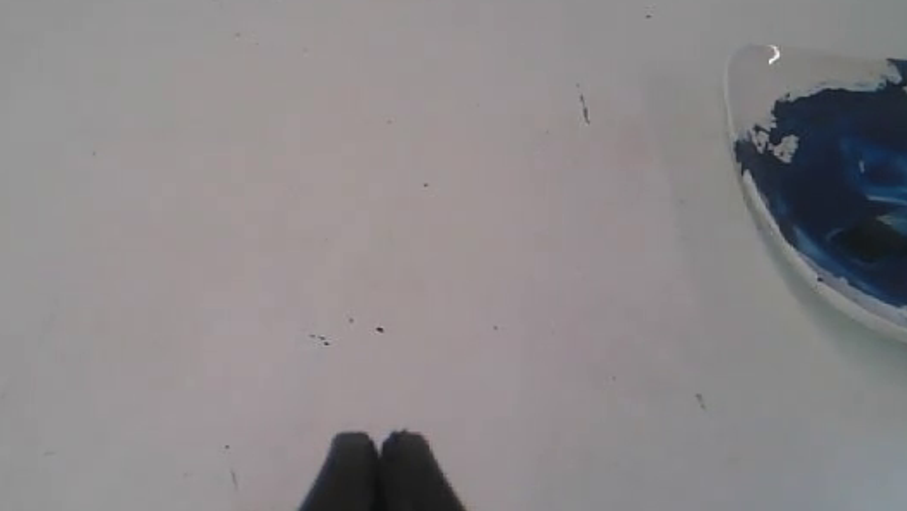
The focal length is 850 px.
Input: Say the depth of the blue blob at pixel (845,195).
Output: 15.2 inches
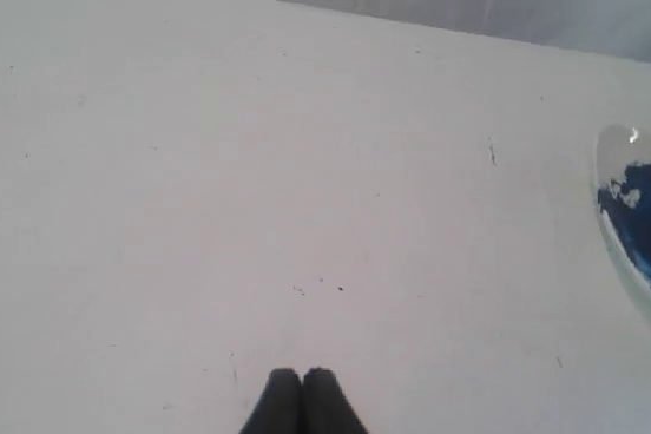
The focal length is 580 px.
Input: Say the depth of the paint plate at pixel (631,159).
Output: 17.1 inches
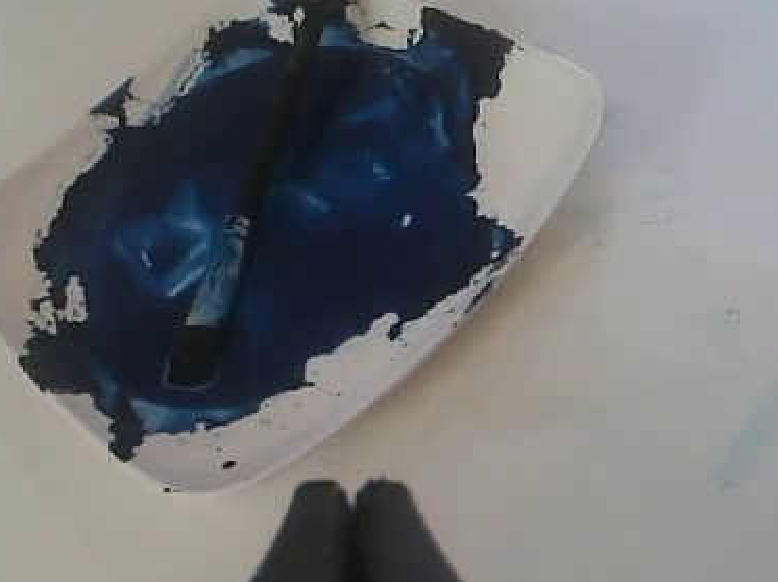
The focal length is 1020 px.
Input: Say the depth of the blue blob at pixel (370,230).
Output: 16.1 inches
